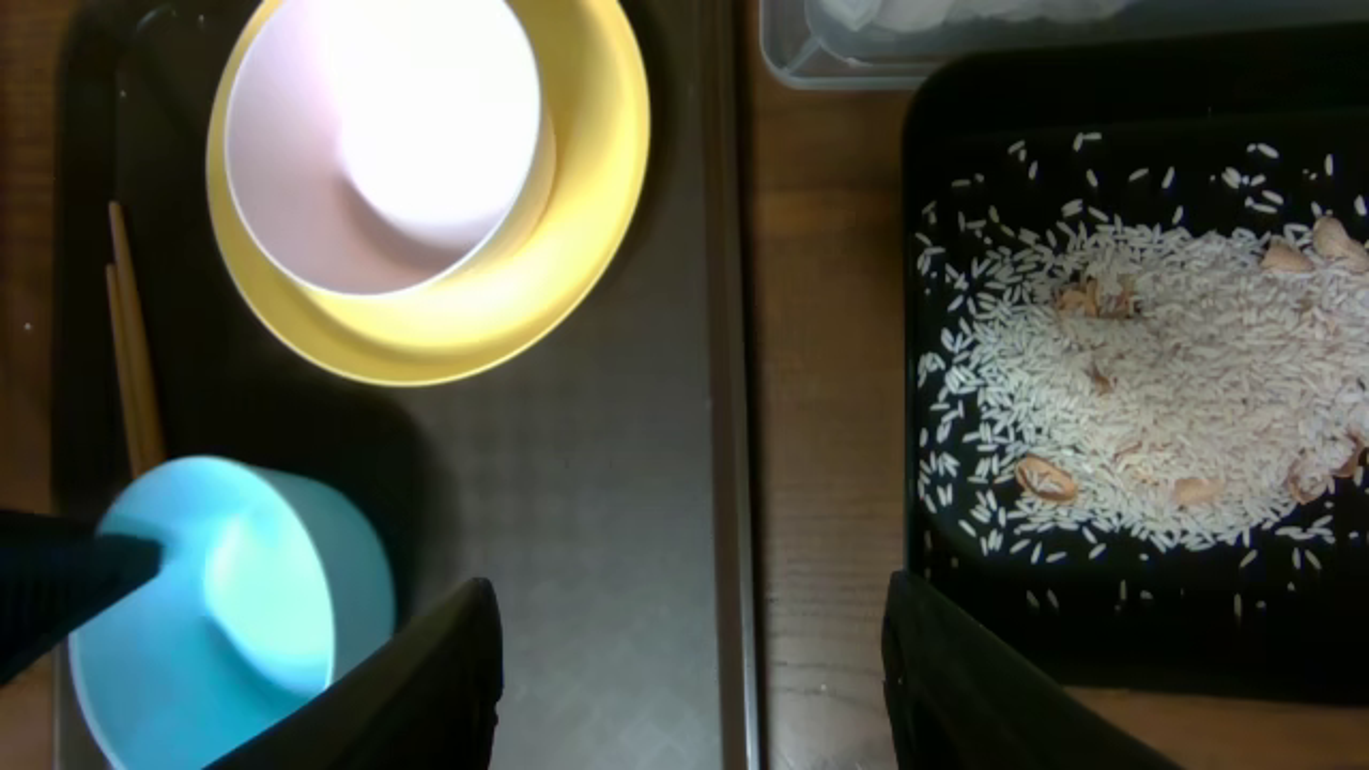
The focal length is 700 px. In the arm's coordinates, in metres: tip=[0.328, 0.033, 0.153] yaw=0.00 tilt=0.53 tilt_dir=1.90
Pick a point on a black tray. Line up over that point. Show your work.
Black tray: at (1181, 99)
Going straight down, the gripper lands at: (763, 509)
Gap right in the picture ≈ 0.135 m
Gap up in the picture ≈ 0.135 m
Picture right, in the arm's axes = (cos(yaw), sin(yaw)) = (cos(0.00), sin(0.00)) = (1.000, 0.000)
Picture up, in the arm's axes = (-sin(yaw), cos(yaw)) = (0.000, 1.000)
Move = gap right × picture right + gap up × picture up = 0.135 × (1.000, 0.000) + 0.135 × (0.000, 1.000) = (0.135, 0.135) m
Goal = tip + move = (0.328, 0.033) + (0.135, 0.135) = (0.463, 0.168) m
Length of the move = √(0.135² + 0.135²) = 0.191 m
Lined up before moving (within 0.02 m)? 0.191 ≥ 0.02, so no
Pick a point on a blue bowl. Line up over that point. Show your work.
Blue bowl: at (259, 617)
Going straight down, the gripper lands at: (763, 509)
Gap right in the picture ≈ -0.207 m
Gap up in the picture ≈ -0.049 m
Picture right, in the arm's axes = (cos(yaw), sin(yaw)) = (cos(0.00), sin(0.00)) = (1.000, 0.000)
Picture up, in the arm's axes = (-sin(yaw), cos(yaw)) = (0.000, 1.000)
Move = gap right × picture right + gap up × picture up = -0.207 × (1.000, 0.000) + (-0.049) × (0.000, 1.000) = (-0.207, -0.049) m
Goal = tip + move = (0.328, 0.033) + (-0.207, -0.049) = (0.121, -0.016) m
Length of the move = √((-0.207)² + (-0.049)²) = 0.213 m
Lined up before moving (within 0.02 m)? 0.213 ≥ 0.02, so no
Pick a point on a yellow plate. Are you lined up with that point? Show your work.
Yellow plate: at (431, 334)
Going straight down, the gripper lands at: (763, 509)
Gap right in the picture ≈ -0.131 m
Gap up in the picture ≈ 0.067 m
Picture right, in the arm's axes = (cos(yaw), sin(yaw)) = (cos(0.00), sin(0.00)) = (1.000, 0.000)
Picture up, in the arm's axes = (-sin(yaw), cos(yaw)) = (0.000, 1.000)
Move = gap right × picture right + gap up × picture up = -0.131 × (1.000, 0.000) + 0.067 × (0.000, 1.000) = (-0.131, 0.067) m
Goal = tip + move = (0.328, 0.033) + (-0.131, 0.067) = (0.197, 0.100) m
Length of the move = √((-0.131)² + 0.067²) = 0.147 m
Lined up (within 0.02 m)? 0.147 ≥ 0.02, so no
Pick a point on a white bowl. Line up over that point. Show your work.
White bowl: at (392, 148)
Going straight down, the gripper lands at: (763, 509)
Gap right in the picture ≈ -0.149 m
Gap up in the picture ≈ 0.144 m
Picture right, in the arm's axes = (cos(yaw), sin(yaw)) = (cos(0.00), sin(0.00)) = (1.000, 0.000)
Picture up, in the arm's axes = (-sin(yaw), cos(yaw)) = (0.000, 1.000)
Move = gap right × picture right + gap up × picture up = -0.149 × (1.000, 0.000) + 0.144 × (0.000, 1.000) = (-0.149, 0.144) m
Goal = tip + move = (0.328, 0.033) + (-0.149, 0.144) = (0.179, 0.177) m
Length of the move = √((-0.149)² + 0.144²) = 0.207 m
Lined up before moving (within 0.02 m)? 0.207 ≥ 0.02, so no
